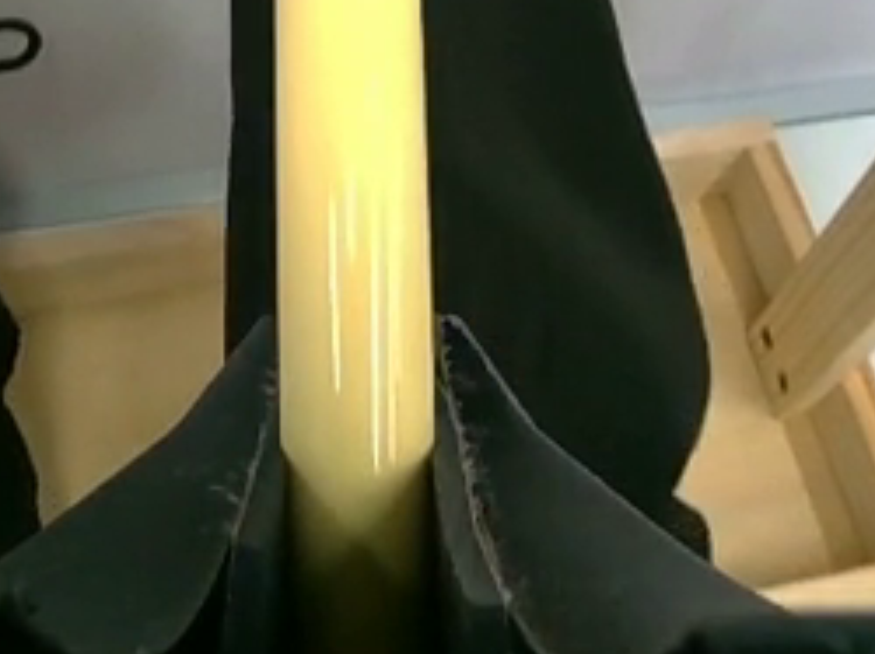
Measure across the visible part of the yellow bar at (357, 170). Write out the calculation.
True size ≈ 1.2 cm
Opposite edges: (278, 172), (425, 169)
Apparent size = √((425 - 278)² + (172 - 169)²) = 147 px
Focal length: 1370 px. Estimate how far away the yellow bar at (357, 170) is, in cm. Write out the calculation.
Depth = focal length · true size / apparent size = 1370 · 1.2 / 147 = 11.2 cm
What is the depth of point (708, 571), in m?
0.083
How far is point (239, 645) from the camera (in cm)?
7.9
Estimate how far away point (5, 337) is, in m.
0.471
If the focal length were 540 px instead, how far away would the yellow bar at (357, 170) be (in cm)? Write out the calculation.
Depth = focal length · true size / apparent size = 540 · 1.2 / 147 = 4.4 cm
